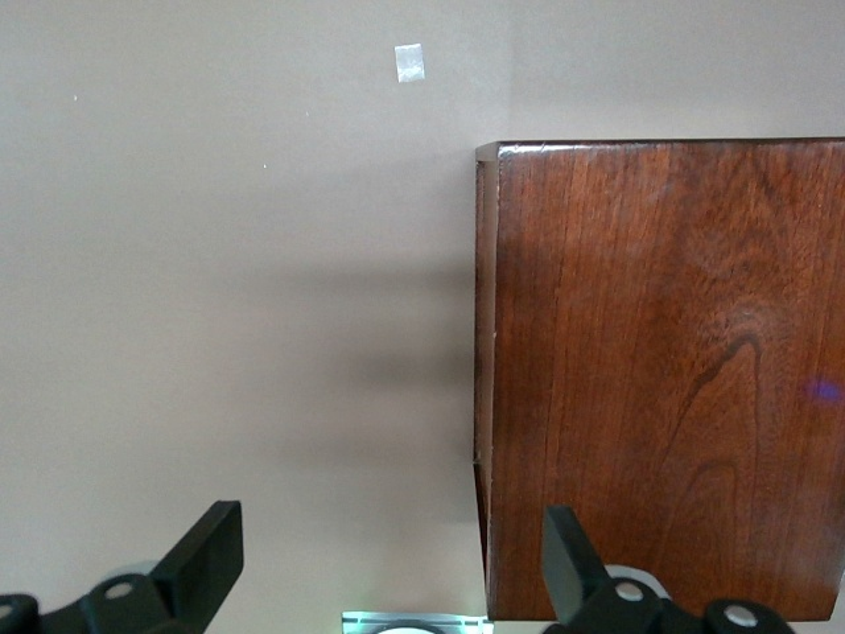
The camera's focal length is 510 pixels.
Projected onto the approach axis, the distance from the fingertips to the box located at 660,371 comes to 6.2 in.
